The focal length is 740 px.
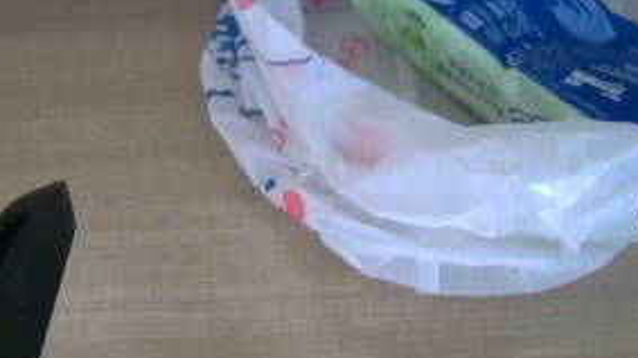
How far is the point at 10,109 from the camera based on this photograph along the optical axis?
41.5cm

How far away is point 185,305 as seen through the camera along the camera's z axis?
1.149 ft

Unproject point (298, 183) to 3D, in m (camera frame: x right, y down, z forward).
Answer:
(-0.010, 0.003, 0.358)

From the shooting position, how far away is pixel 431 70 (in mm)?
428

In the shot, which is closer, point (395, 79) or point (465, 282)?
point (465, 282)

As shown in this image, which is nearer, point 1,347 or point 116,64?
point 1,347

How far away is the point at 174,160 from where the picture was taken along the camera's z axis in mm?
401

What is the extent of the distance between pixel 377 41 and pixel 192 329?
0.695 ft

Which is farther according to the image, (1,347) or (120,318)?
(120,318)

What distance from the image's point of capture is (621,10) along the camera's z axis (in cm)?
43.6

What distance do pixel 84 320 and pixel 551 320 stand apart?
22.1cm

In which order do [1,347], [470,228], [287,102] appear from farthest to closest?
[287,102] > [470,228] > [1,347]

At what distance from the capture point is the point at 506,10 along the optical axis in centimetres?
41.8

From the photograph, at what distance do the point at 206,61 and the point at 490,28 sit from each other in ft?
0.50

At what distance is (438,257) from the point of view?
329 millimetres

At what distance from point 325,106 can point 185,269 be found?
106 mm

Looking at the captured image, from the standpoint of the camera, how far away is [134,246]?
36.7 cm

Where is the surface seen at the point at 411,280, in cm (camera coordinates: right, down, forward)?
(4.3, 4.9, 35.3)

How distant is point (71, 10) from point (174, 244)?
18.6 cm

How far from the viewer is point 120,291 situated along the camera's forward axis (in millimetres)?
352

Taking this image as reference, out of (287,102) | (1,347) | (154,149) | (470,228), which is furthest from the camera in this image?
(154,149)

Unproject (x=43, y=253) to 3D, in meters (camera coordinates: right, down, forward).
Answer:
(-0.042, 0.011, 0.111)

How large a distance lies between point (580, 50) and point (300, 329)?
8.17 inches
